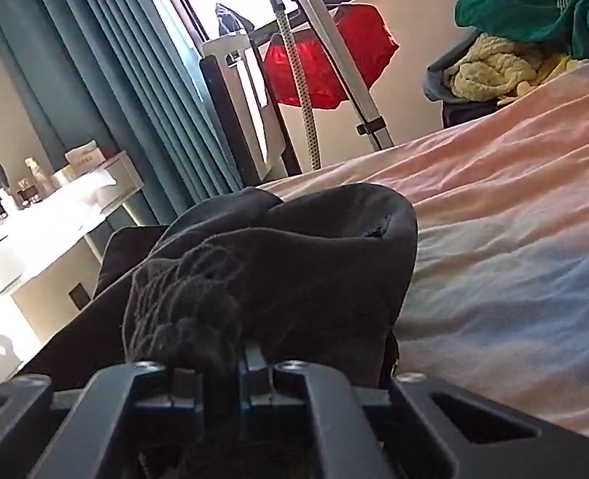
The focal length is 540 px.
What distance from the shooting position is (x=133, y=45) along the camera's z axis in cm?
189.2

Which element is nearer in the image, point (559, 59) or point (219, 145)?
point (559, 59)

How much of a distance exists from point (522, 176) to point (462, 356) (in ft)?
0.831

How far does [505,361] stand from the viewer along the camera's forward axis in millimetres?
332

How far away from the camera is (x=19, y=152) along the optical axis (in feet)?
6.576

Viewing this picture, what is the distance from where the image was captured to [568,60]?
1.302 m

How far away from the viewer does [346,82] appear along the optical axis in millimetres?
1251

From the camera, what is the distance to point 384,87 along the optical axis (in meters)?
1.821

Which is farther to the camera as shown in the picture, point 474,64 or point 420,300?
point 474,64

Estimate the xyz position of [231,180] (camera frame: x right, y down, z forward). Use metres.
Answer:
(-0.235, -0.222, 2.025)

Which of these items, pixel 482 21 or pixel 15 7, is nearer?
pixel 482 21

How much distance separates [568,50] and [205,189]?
1393 millimetres

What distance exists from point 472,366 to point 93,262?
2.132 metres

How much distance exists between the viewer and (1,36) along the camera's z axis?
1.985 meters

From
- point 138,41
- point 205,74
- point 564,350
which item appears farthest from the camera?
point 138,41

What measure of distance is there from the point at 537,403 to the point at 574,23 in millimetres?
1295

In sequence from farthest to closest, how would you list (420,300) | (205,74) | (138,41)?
(138,41), (205,74), (420,300)

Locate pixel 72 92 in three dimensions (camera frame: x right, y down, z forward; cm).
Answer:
(-89.7, -60.4, 203.1)

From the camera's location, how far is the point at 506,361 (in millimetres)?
331

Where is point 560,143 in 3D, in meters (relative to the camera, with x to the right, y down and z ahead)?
(0.299, -0.102, 0.548)

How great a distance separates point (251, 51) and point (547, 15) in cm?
86.6

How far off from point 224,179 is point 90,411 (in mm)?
1989

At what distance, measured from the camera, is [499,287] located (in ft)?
1.350
